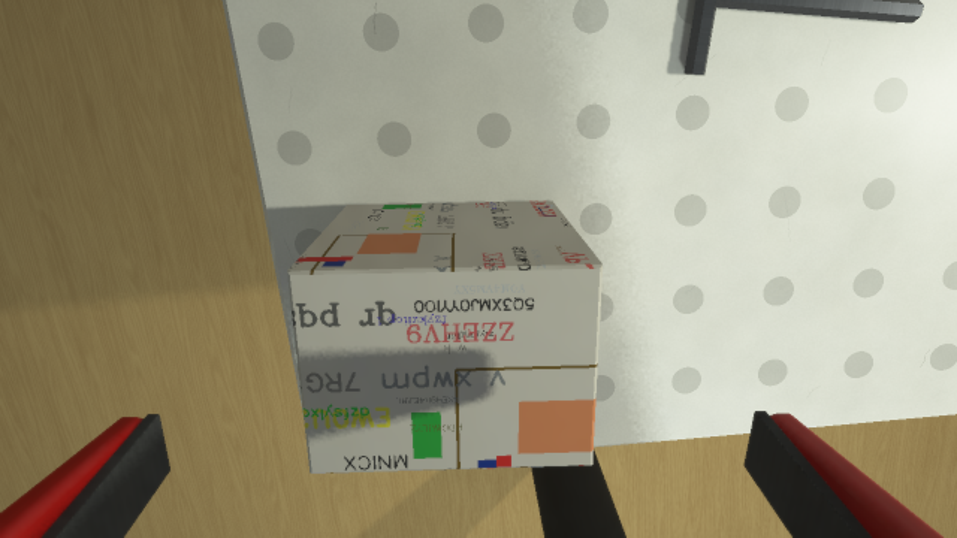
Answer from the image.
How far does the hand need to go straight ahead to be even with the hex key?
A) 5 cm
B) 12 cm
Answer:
B
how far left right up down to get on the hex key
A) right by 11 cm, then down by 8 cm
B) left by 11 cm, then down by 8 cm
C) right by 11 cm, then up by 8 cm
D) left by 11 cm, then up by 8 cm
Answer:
C
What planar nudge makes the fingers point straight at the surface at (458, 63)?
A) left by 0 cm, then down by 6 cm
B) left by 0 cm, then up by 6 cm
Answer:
B
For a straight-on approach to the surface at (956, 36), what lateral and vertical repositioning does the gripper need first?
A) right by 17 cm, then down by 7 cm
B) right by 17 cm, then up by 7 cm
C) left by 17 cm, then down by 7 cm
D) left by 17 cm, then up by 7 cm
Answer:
B
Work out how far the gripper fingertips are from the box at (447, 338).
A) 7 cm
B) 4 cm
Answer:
B
